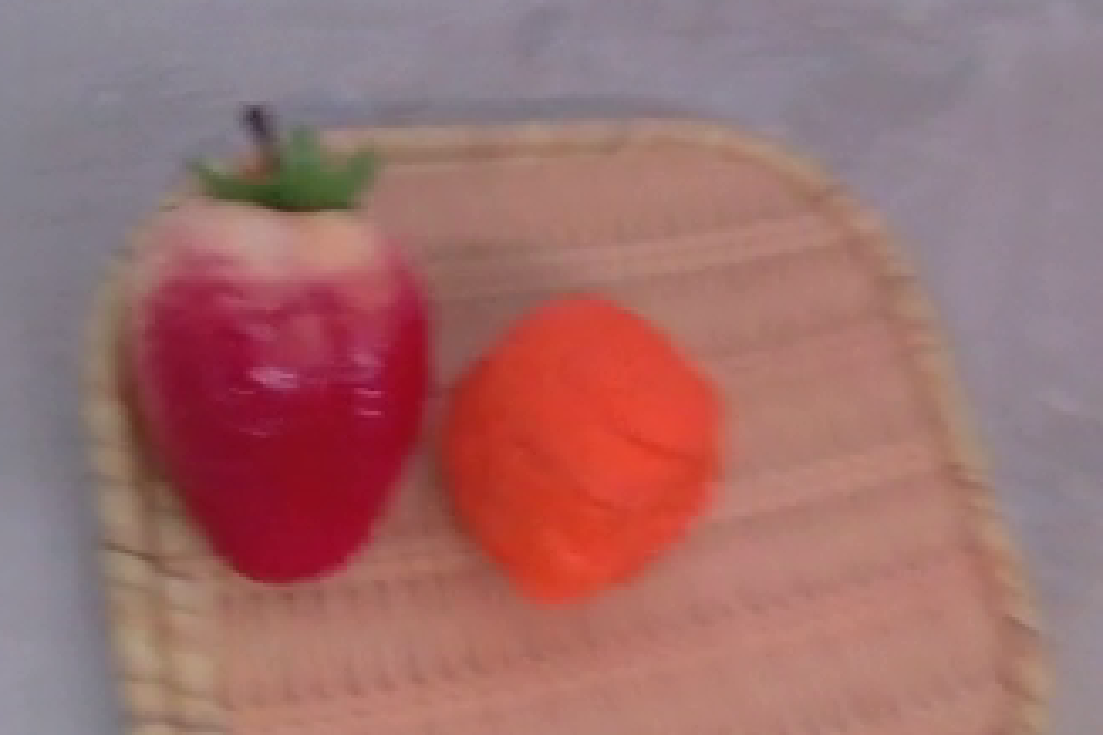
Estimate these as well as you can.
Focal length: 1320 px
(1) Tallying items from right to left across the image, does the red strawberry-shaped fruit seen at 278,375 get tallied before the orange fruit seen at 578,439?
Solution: no
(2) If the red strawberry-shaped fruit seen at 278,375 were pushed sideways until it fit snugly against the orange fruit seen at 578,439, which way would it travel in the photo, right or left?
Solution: right
